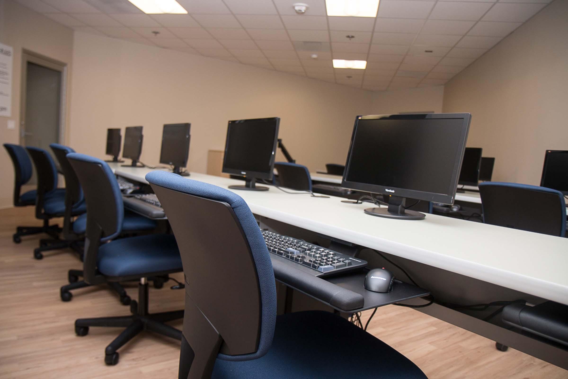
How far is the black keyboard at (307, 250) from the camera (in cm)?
108.9
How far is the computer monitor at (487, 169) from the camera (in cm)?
489.1
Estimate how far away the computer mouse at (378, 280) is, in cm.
95.4
